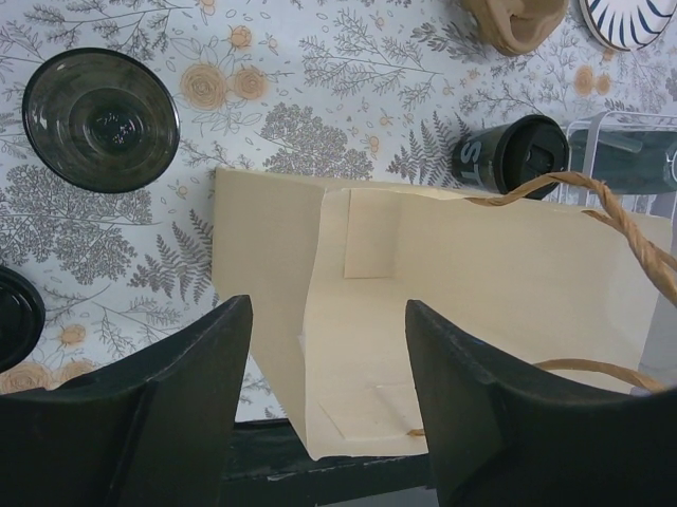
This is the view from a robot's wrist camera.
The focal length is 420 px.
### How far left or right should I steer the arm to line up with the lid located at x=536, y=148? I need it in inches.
Just about 8.0 inches to the right.

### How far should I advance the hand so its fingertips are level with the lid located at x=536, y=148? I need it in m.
Around 0.260 meters forward.

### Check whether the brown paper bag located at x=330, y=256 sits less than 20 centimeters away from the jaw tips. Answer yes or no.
no

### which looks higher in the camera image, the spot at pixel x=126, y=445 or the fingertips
In the camera image, the fingertips appear higher than the spot at pixel x=126, y=445.

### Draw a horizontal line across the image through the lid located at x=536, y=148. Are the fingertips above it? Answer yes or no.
No.

